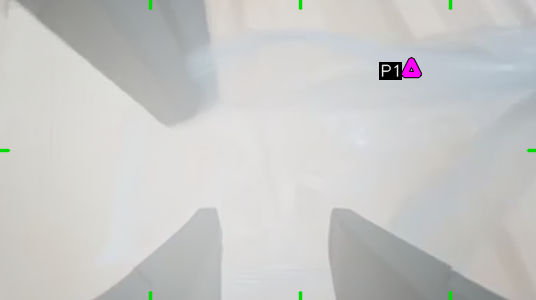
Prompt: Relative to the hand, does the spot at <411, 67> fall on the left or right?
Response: Right.

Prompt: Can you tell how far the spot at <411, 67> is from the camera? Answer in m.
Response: 0.28m.

